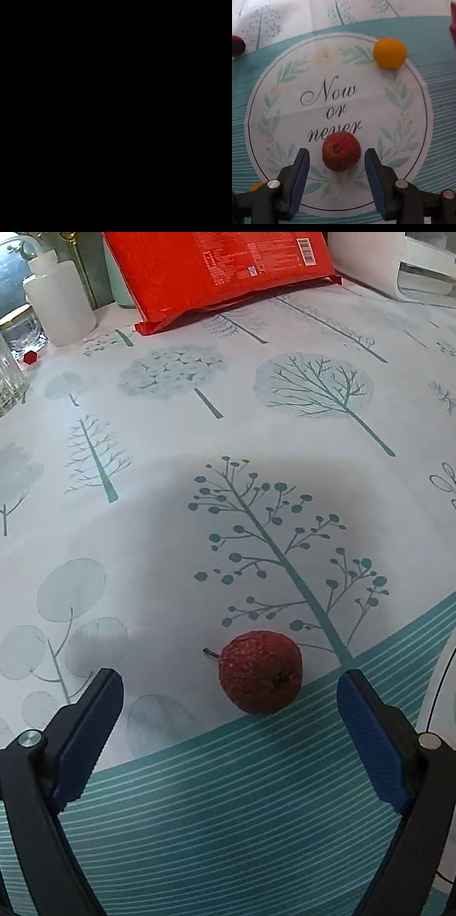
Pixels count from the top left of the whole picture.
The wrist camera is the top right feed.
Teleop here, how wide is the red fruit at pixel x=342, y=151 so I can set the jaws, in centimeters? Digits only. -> 3
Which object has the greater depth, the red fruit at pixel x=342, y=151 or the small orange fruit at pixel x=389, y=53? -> small orange fruit
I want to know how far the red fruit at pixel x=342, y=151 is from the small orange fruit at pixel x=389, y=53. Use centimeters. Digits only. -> 10
